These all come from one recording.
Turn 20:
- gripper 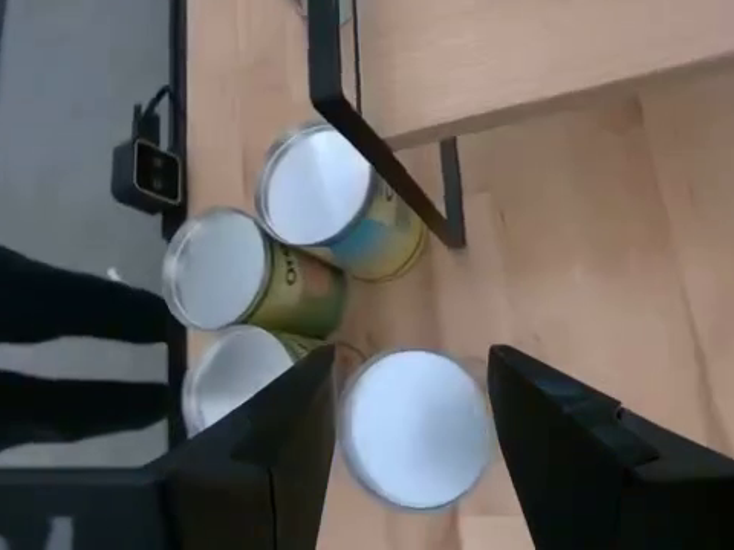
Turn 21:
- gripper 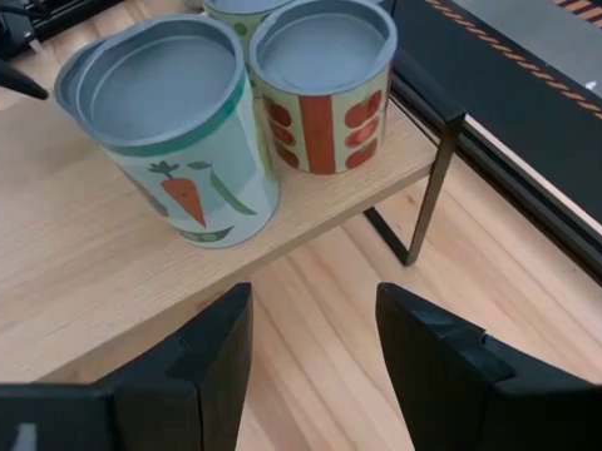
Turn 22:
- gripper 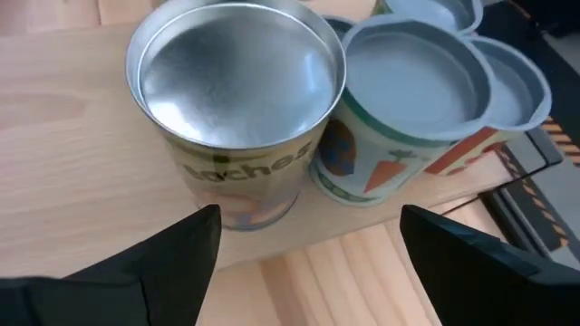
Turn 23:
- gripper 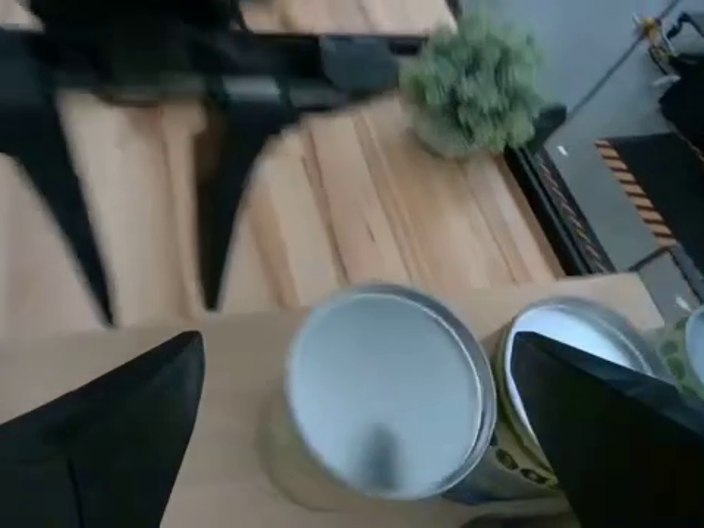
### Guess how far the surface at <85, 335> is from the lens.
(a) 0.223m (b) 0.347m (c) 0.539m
a

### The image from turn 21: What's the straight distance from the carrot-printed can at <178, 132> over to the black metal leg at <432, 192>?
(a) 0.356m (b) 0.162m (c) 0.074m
b

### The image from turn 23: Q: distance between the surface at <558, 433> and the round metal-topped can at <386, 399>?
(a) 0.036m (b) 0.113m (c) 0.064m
c

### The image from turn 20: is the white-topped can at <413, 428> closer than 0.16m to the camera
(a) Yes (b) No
b

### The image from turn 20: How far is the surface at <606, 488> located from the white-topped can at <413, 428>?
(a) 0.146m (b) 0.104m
a

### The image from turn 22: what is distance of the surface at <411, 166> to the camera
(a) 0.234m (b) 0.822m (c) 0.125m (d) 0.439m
c

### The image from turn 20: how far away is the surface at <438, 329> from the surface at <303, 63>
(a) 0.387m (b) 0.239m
b

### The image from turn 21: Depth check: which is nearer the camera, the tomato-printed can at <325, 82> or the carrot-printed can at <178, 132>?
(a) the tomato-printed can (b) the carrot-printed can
b

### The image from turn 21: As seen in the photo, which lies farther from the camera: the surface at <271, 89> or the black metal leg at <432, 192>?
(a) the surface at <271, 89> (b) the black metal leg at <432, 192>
b

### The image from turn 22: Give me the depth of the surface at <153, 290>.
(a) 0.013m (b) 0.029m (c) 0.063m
c

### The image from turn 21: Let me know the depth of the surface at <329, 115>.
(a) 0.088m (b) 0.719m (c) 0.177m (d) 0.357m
c

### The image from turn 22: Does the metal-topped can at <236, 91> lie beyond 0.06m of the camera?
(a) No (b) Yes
b

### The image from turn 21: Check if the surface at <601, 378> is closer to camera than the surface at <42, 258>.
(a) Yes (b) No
b

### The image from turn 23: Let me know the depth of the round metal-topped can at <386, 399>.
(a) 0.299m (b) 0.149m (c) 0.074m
b

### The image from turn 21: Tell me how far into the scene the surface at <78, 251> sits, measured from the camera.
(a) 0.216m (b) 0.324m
a

